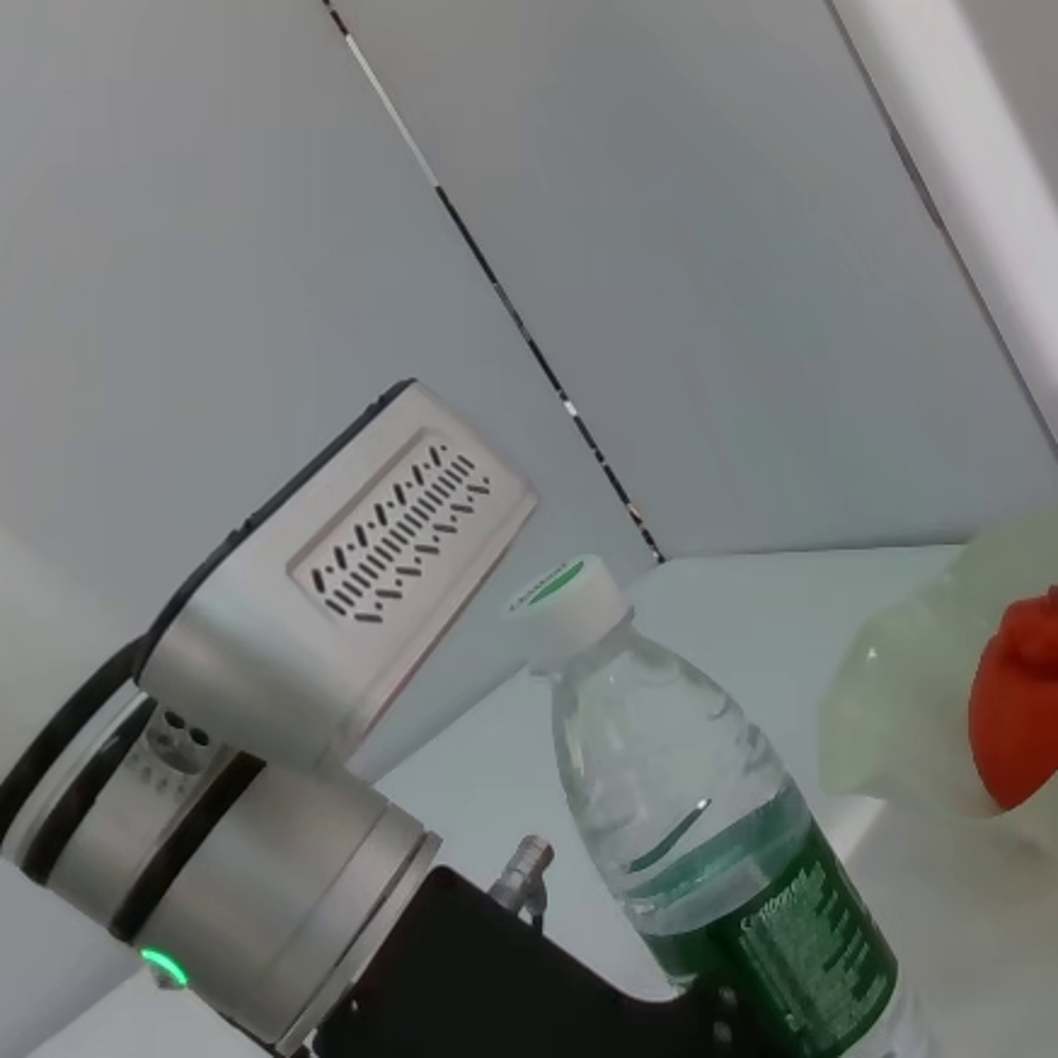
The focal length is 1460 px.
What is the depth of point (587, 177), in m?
0.83
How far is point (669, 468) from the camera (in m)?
0.95
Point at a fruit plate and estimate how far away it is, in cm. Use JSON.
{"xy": [897, 705], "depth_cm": 55.6}
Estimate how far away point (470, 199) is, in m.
0.94
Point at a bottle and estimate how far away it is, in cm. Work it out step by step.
Location: (708, 846)
Edges: (610, 890), (793, 781)
Apparent span = sqrt((793 - 610)**2 + (890 - 781)**2) = 213 px
Real span ~ 5.8 cm
Depth = focal length * real span / apparent span = 1460 * 5.8 / 213 = 39.8 cm
